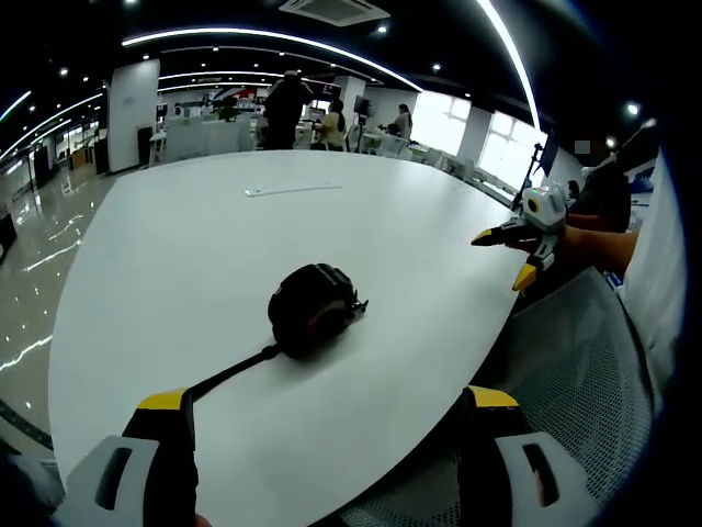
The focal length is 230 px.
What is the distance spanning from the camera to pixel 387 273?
1.237 feet

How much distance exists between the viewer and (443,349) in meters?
0.273

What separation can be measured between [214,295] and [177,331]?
70 millimetres

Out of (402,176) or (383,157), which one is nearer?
(402,176)

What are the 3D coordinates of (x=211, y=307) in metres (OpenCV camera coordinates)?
(-0.157, 0.037, 0.253)

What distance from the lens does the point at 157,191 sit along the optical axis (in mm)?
483

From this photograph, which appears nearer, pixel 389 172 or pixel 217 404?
pixel 217 404

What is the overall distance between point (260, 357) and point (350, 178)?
0.738m

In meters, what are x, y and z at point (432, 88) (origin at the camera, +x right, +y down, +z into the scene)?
(2.448, -4.970, 4.212)

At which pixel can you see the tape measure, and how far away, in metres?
[313, 310], 0.195 metres

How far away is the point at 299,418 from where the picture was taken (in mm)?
182

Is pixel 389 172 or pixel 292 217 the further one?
pixel 389 172

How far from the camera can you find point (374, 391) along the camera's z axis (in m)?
0.217

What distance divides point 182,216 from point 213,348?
336mm

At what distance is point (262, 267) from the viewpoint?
330mm

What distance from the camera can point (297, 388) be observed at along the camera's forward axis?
0.673 feet

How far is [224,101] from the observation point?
3990mm

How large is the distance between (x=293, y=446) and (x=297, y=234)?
1.123 feet
